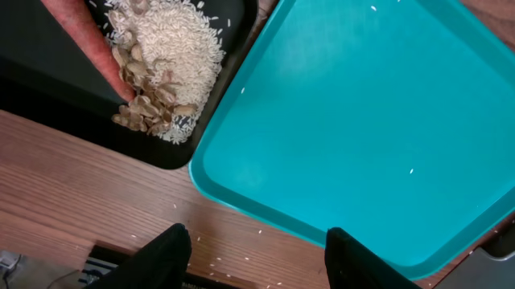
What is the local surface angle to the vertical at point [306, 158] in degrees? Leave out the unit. 90
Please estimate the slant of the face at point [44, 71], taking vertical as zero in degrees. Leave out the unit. 89
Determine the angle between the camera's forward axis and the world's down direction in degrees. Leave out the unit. 26
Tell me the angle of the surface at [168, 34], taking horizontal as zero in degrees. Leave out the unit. 10
